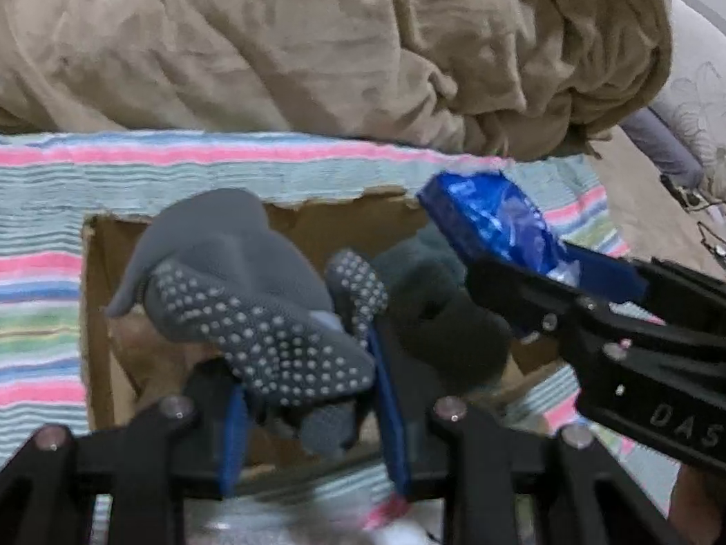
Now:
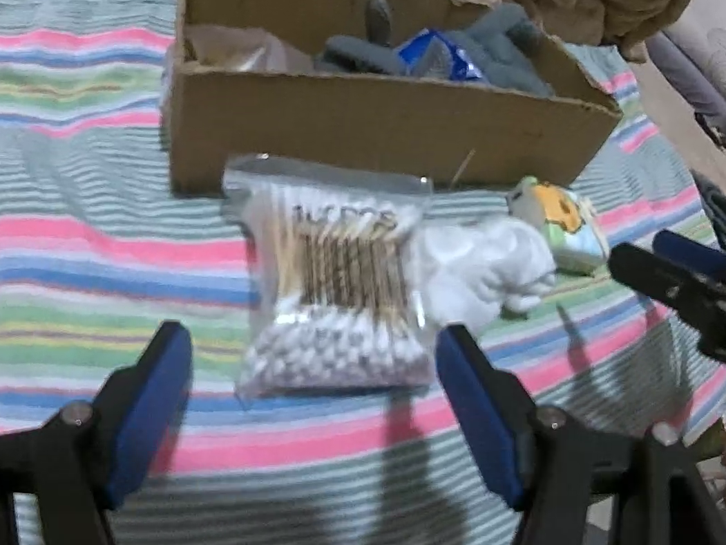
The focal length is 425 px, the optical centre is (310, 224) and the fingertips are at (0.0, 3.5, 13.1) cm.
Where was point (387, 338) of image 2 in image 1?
out of view
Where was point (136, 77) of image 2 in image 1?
[63, 318]
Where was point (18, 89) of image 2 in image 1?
out of view
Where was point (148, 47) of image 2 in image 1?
[68, 278]
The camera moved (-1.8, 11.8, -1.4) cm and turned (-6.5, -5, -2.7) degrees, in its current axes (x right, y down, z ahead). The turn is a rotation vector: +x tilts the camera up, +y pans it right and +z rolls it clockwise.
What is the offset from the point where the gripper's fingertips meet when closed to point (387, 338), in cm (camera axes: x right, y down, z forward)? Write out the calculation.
In image 1: out of view, so can't triangulate
Estimated depth ≈ 13.0 cm
Right of the camera ≈ 2.5 cm
Down from the camera ≈ 3.6 cm
Offset = (right, down, depth) - fingertips = (2.5, 3.6, 13.0) - (0.0, 3.5, 13.1) = (2.5, 0.1, -0.1) cm
Between the fingers? maybe
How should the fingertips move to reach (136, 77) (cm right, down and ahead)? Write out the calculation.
In image 1: (63, 318)
Lens distortion: too large to triangulate
Estimated depth ≈ 24.1 cm
Right of the camera ≈ -11.0 cm
Down from the camera ≈ -9.3 cm
Offset = (right, down, depth) - fingertips = (-11.0, -9.3, 24.1) - (0.0, 3.5, 13.1) = (-11.0, -12.8, 11.0) cm
Between the fingers? no
